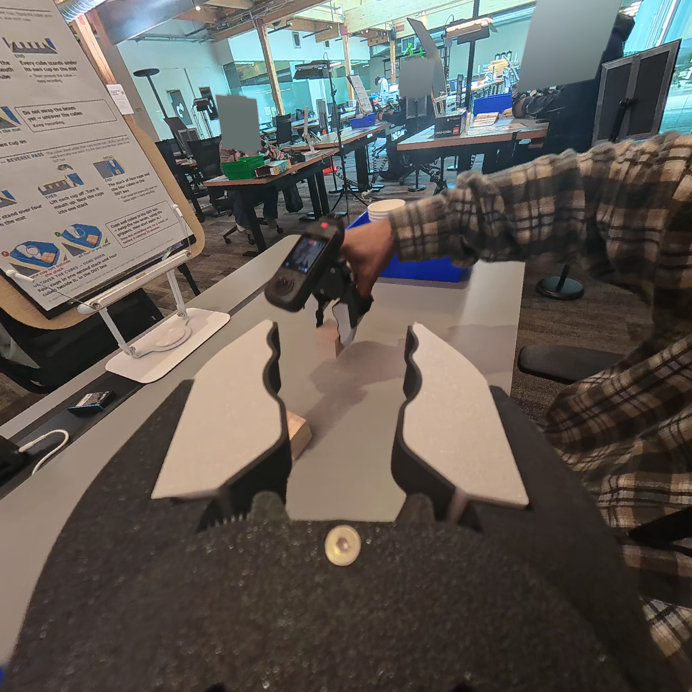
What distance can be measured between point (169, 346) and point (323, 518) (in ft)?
1.578

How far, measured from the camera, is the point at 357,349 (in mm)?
520

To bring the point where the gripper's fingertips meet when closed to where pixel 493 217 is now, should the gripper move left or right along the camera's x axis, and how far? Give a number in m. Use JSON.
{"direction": "right", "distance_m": 0.177}

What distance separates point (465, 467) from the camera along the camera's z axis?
0.066 meters

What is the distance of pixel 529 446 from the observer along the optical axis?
71 mm

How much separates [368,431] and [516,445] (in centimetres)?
33.0

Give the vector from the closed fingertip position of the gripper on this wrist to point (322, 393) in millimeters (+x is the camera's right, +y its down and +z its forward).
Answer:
(-36, 83, 309)

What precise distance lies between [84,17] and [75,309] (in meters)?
7.011

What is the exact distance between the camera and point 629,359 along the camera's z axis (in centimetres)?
35.8

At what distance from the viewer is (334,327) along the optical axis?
0.445m

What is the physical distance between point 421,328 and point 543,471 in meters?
0.066

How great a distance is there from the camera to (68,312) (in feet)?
1.429

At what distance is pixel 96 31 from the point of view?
190.39 inches

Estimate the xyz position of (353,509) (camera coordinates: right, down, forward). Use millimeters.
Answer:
(8, 179, 317)

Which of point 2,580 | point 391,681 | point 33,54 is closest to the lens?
point 391,681

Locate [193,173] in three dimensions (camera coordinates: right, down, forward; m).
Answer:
(-2.225, -2.515, 4.243)

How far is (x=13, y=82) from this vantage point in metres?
0.378

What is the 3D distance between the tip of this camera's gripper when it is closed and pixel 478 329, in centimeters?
43.6

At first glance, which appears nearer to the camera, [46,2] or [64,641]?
[64,641]

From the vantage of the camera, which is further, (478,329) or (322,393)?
(478,329)

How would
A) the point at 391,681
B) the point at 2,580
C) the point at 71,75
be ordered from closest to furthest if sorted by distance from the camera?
the point at 391,681 → the point at 2,580 → the point at 71,75

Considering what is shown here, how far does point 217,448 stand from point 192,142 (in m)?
3.881

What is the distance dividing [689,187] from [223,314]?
727 millimetres

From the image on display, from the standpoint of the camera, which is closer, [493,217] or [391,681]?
[391,681]

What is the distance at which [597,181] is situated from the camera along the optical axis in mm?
314

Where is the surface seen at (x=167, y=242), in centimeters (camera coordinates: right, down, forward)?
(-33.7, -19.5, 54.9)

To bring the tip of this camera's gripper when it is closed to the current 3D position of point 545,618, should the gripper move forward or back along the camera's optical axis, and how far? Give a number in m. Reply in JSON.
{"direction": "back", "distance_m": 0.102}
